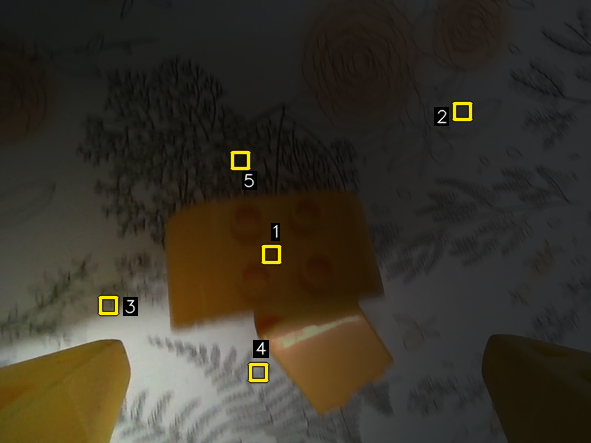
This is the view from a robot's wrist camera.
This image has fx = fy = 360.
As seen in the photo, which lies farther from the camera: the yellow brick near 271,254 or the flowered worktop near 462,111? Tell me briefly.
The flowered worktop is more distant.
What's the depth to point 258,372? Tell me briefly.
Around 128 millimetres.
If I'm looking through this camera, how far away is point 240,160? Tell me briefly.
It's 114 millimetres away.
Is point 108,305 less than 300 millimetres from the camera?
yes
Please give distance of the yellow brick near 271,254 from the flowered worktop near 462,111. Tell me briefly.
They're about 88 millimetres apart.
